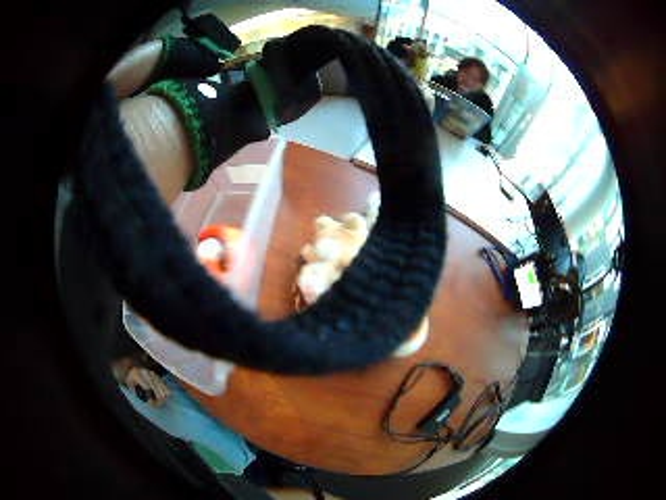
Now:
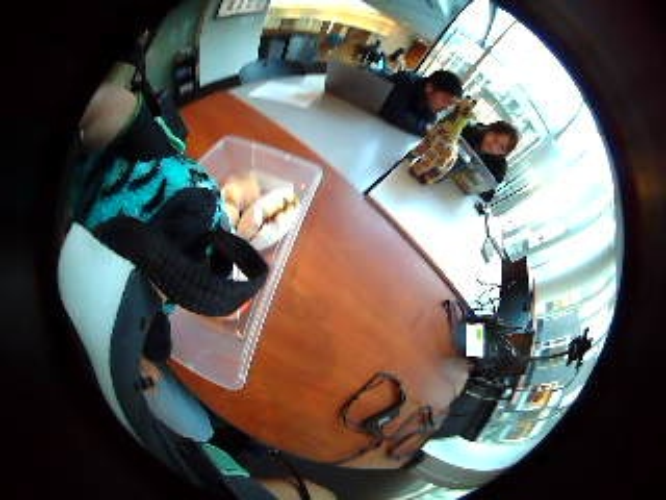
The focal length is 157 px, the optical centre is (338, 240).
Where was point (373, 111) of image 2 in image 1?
[341, 95]
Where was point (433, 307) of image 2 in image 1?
[469, 260]
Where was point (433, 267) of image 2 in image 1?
[454, 216]
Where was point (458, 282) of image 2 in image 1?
[488, 226]
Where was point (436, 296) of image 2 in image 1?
[468, 248]
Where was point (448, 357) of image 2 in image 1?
[504, 315]
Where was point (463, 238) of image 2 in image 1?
[476, 180]
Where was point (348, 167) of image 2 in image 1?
[327, 144]
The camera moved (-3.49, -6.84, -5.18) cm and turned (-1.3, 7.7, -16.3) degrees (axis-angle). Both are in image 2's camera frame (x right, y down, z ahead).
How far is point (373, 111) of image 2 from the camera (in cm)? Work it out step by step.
Same point in image 1: (341, 95)
Lens distortion: too large to triangulate
Depth by eye ≈ 68.5 cm
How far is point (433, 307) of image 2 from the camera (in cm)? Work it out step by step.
Same point in image 1: (469, 260)
Lens distortion: too large to triangulate
Depth by eye ≈ 36.0 cm
